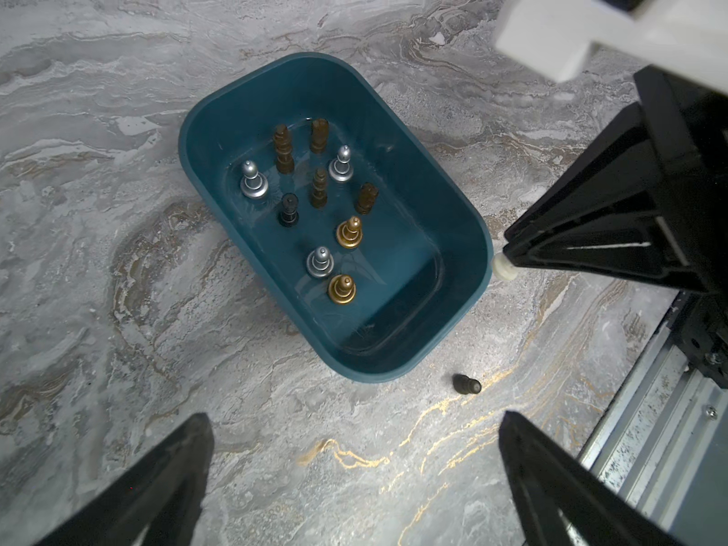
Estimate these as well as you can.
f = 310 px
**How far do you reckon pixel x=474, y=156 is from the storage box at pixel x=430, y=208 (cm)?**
Close to 10.8 centimeters.

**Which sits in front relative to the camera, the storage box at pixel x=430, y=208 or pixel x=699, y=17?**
Going with pixel x=699, y=17.

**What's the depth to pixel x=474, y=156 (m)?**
Roughly 0.337 meters from the viewpoint.

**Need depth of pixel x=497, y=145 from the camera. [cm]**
Pixel x=497, y=145 sits about 34.7 centimeters away.

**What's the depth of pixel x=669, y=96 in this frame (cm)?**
Somewhere near 10.7 centimeters.

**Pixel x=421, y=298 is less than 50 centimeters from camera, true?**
yes

